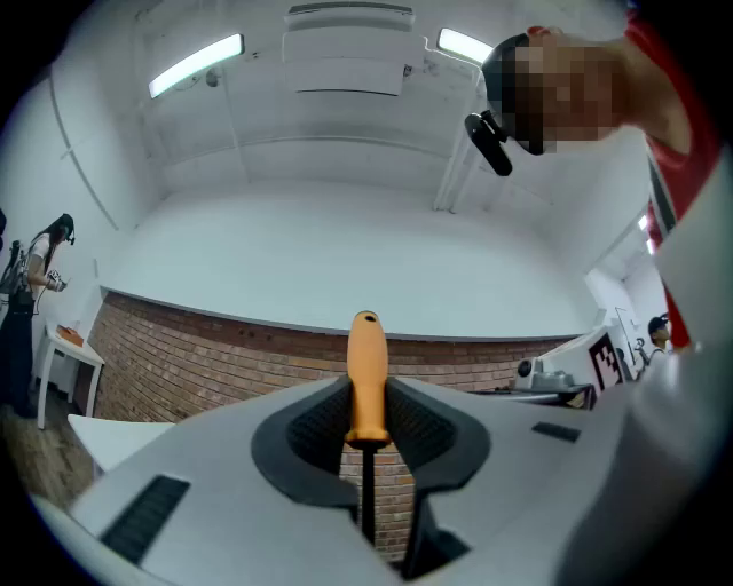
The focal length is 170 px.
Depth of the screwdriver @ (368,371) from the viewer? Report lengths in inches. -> 4.0 in
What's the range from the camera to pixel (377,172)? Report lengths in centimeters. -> 169.1 cm
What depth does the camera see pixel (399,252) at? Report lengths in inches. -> 48.8 in
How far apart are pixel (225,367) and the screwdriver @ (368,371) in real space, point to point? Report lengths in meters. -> 1.145 m
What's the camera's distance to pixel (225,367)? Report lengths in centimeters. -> 79.0 cm
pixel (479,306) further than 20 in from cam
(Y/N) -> Y
